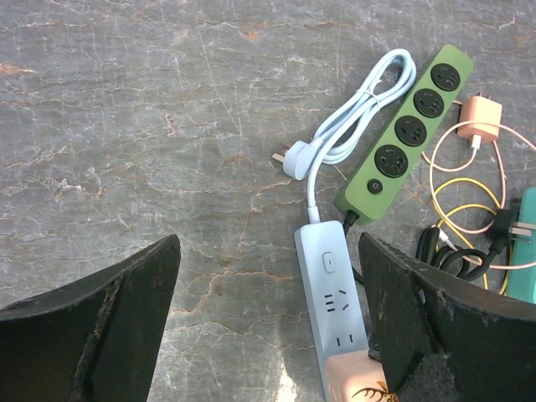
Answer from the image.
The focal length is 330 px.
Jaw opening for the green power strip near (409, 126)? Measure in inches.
1.8
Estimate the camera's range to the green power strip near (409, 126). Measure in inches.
13.9
